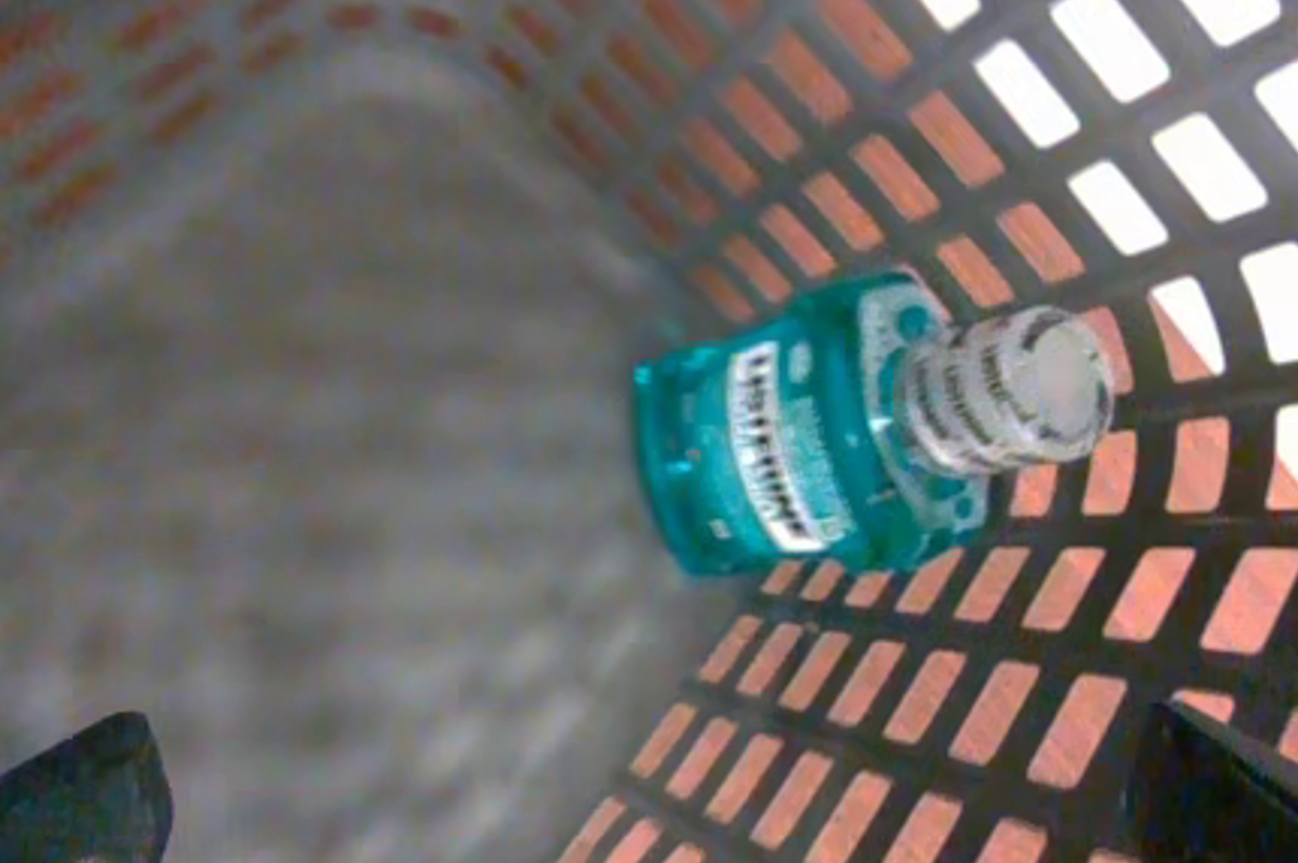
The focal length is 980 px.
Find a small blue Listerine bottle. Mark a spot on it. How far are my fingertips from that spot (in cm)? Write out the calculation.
Where the fingertips would meet: pixel (643, 761), depth ≈ 9.5 cm
Small blue Listerine bottle: pixel (828, 426), depth ≈ 23.4 cm
Ahead = object depth - fingertip depth = 23.4 - 9.5 = 13.9 cm
Right of the fingertips ≈ 4.2 cm
Down from the fingertips ≈ -3.1 cm
Total distance = √(ahead² + right² + down²) = √(13.9² + 4.2² + (-3.1)²) = 14.8 cm
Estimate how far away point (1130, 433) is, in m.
0.24
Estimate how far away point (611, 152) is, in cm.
32.1
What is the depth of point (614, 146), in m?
0.32
